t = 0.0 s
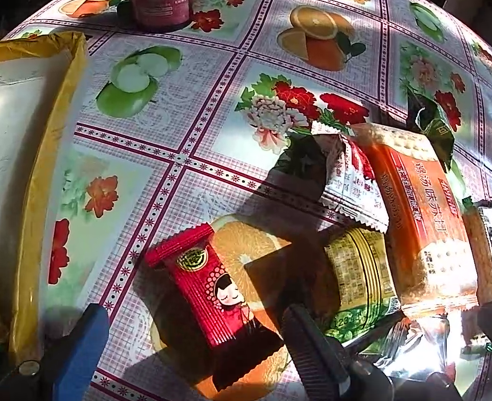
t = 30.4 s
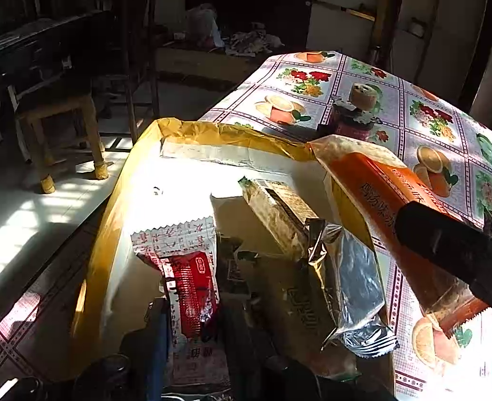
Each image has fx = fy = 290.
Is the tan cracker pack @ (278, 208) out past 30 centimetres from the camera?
no
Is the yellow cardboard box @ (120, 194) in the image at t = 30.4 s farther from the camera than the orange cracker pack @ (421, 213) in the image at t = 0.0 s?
yes
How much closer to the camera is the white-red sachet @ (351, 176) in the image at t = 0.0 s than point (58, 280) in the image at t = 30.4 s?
4.8 centimetres
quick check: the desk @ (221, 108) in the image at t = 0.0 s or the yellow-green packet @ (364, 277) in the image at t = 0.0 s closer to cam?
the yellow-green packet
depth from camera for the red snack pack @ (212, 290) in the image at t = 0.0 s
11.5 centimetres
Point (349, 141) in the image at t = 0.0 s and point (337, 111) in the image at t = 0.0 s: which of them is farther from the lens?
point (337, 111) in the image at t = 0.0 s
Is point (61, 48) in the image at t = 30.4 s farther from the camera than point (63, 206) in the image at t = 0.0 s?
yes
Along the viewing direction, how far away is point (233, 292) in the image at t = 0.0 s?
11.6 centimetres
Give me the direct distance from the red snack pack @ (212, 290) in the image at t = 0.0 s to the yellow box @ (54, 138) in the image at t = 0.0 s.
10.5 centimetres
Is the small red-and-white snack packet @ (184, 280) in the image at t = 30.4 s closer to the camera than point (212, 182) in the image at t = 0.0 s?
yes
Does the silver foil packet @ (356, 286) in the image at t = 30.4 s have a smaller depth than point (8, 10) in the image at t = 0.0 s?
yes
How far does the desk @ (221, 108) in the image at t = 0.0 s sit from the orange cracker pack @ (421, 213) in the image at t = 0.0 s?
13.6 centimetres
